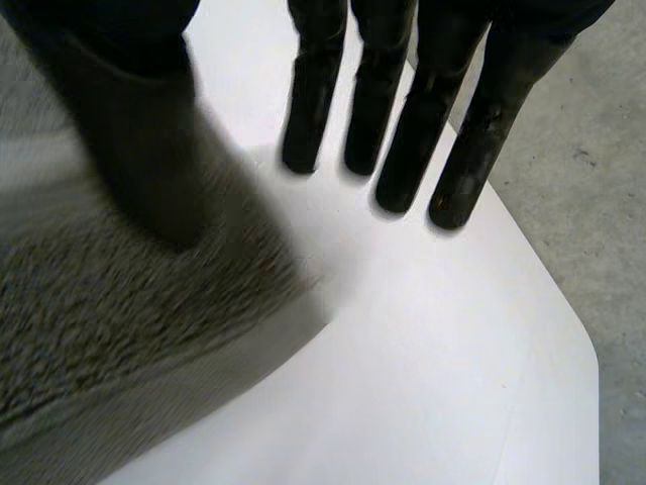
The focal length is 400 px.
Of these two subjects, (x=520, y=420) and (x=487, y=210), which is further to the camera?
(x=487, y=210)

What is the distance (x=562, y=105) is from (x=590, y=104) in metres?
0.028

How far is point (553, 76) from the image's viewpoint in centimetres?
46.1

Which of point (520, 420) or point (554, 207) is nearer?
point (520, 420)

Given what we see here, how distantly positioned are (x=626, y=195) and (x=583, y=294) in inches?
5.44

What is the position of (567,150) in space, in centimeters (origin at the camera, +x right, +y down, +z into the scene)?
(30.1, -10.8, 47.7)

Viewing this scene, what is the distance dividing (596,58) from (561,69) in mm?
33

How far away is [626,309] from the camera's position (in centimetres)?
49.9

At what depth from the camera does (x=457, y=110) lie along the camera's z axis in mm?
528

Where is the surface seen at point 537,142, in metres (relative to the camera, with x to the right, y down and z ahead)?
(0.272, -0.120, 0.492)

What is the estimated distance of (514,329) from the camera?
1.233ft

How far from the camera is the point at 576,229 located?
50.0cm

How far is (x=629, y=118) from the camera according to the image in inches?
17.16

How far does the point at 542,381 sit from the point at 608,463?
0.364 m

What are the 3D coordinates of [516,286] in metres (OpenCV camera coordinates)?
(0.220, 0.053, 0.442)

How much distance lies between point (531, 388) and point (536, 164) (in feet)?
0.947

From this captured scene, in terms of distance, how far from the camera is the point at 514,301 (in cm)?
41.4

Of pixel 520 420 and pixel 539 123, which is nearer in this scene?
pixel 520 420

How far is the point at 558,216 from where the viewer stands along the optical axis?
507 mm

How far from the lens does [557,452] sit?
33.2cm

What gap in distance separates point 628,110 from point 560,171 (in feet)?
0.294
